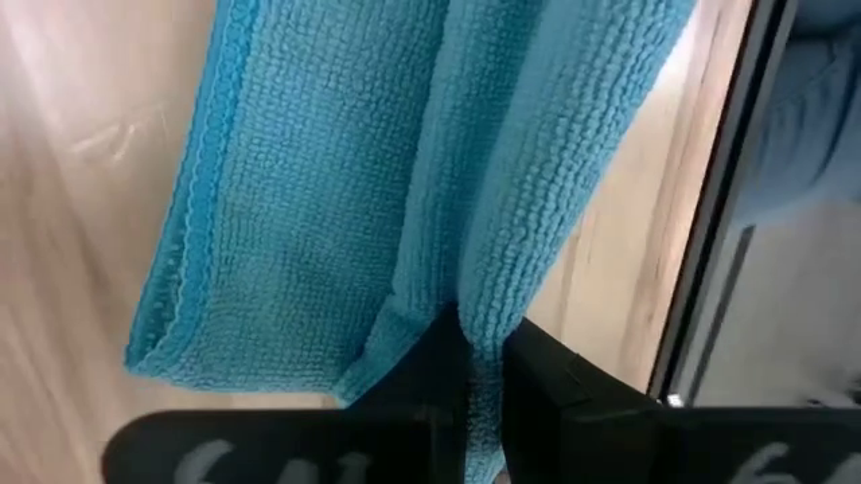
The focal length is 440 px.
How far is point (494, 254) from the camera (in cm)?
8.4
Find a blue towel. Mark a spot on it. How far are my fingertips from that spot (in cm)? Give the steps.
Where the fingertips would meet: pixel (474, 322), depth ≈ 11.0 cm
Blue towel: pixel (410, 121), depth ≈ 10.1 cm
Ahead = object depth - fingertip depth = 10.1 - 11.0 = -0.9 cm
Right of the fingertips ≈ -1.6 cm
Down from the fingertips ≈ -4.8 cm
Distance = √(ahead² + right² + down²) = √((-0.9)² + (-1.6)² + (-4.8)²) = 5.1 cm
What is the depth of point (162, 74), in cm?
8.1
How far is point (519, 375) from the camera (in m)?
0.074
